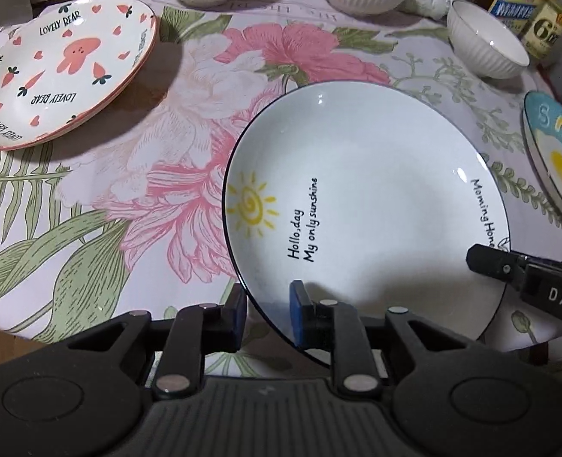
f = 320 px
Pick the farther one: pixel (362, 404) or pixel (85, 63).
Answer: pixel (85, 63)
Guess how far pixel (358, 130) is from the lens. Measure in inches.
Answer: 8.7 inches
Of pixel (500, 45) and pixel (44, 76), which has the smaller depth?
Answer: pixel (44, 76)
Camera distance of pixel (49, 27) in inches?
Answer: 8.7 inches
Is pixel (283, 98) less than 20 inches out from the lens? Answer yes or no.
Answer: yes
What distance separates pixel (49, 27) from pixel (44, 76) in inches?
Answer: 2.9 inches
